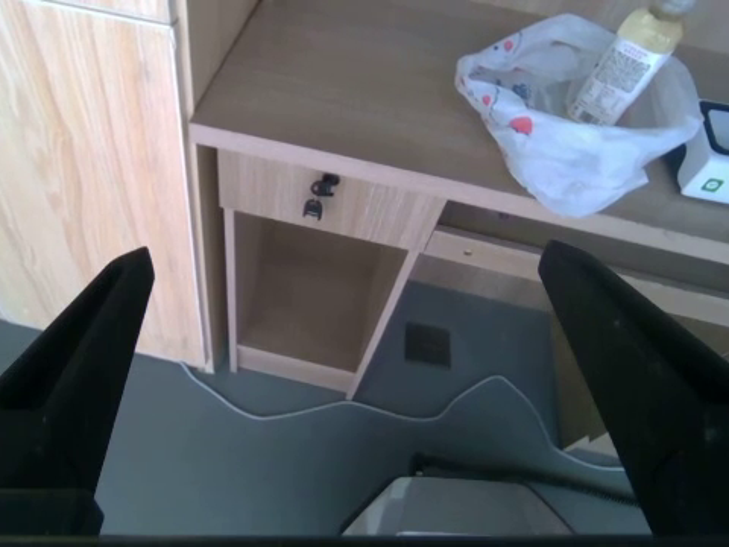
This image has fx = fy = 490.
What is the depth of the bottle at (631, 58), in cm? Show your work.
Actual size ~ 5.9 cm
Edges: (612, 45), (654, 74)
Size in pixels = sqrt((654 - 612)**2 + (74 - 45)**2) = 51 px
Distance from the camera = focal length * actual size / size in pixels = 490 * 5.9 / 51 = 56.7 cm
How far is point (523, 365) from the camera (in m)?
1.219
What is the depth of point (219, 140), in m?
0.593
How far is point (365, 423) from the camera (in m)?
1.110
